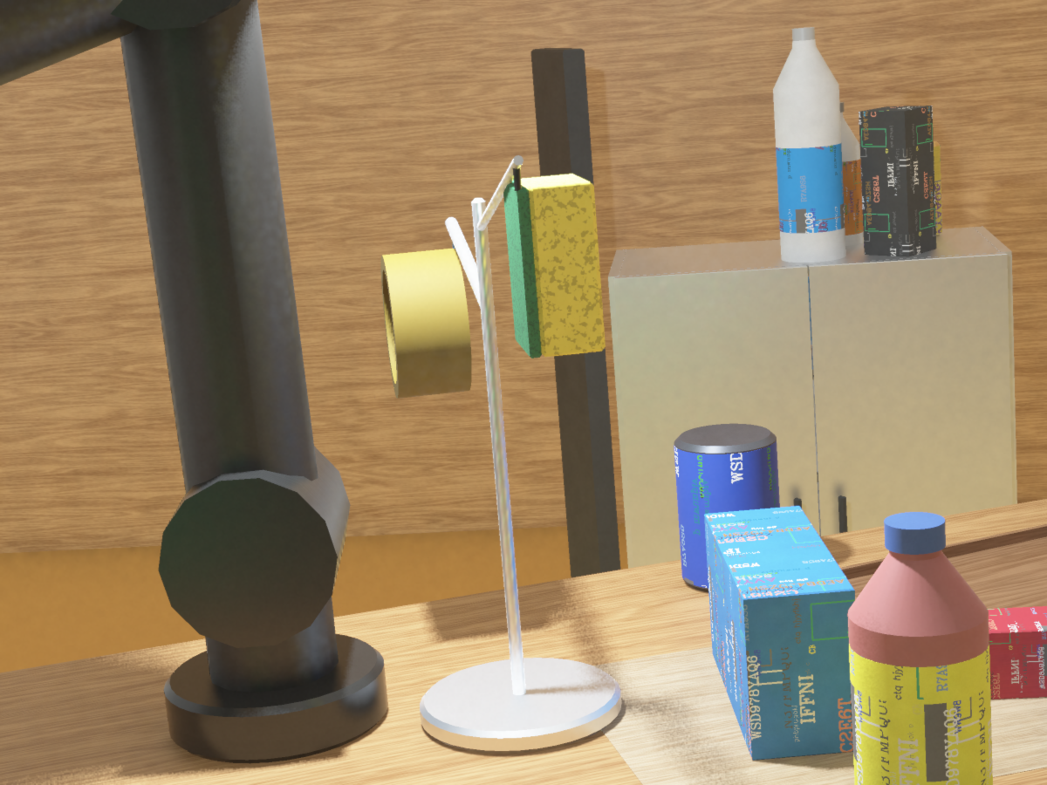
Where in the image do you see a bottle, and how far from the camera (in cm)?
[920, 665], 89.3 cm

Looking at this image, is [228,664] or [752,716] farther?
[228,664]

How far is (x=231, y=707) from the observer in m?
1.076

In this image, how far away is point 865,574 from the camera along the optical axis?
51.81 inches

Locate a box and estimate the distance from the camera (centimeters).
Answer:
[780,631], 101.2 centimeters

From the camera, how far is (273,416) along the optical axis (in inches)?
42.08

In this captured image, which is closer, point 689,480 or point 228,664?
point 228,664

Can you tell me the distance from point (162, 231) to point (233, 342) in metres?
0.075

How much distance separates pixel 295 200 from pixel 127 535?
0.847 meters

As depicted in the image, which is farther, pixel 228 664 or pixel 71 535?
pixel 71 535

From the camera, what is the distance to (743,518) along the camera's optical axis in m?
1.155

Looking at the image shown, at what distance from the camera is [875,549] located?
1383 mm

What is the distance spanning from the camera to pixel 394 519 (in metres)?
3.956

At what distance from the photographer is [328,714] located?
1.083 meters

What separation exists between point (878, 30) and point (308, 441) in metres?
2.776

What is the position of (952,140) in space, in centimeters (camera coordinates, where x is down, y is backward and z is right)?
(-50.7, -366.7, 86.3)

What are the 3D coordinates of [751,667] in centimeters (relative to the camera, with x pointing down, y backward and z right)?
(15.4, -101.6, 12.7)

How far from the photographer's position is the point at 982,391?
2.453m

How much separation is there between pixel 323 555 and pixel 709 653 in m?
0.285
